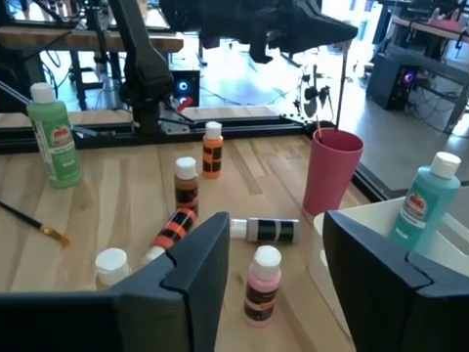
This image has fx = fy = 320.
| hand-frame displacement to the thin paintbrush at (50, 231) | 28.7 cm left, 17.0 cm down, 27.7 cm forward |
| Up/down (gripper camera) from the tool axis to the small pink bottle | Down |
